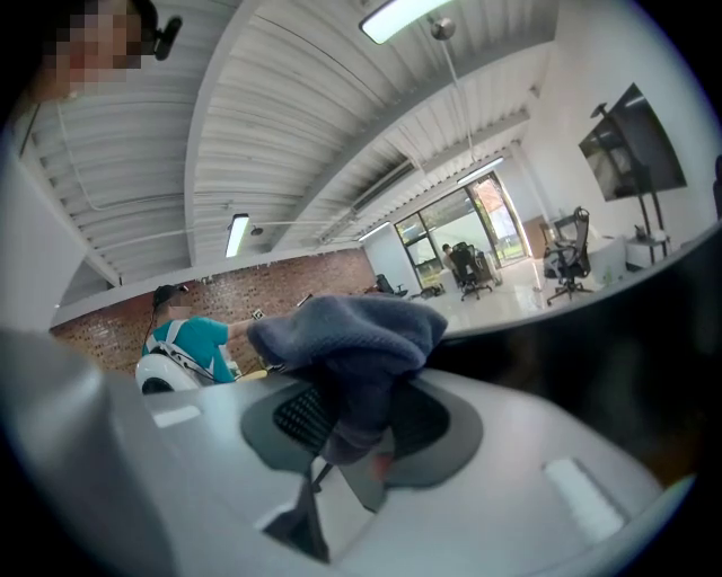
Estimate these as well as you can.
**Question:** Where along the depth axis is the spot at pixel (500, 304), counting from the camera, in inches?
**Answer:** 86.2in

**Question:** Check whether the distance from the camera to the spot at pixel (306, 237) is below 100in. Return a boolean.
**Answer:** false

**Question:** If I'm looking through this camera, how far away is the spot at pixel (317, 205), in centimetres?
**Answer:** 293.4cm

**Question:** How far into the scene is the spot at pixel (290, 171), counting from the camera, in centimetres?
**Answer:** 185.2cm

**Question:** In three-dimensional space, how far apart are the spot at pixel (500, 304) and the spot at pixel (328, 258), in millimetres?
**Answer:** 4108mm

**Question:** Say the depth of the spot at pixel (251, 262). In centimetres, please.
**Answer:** 332.8cm

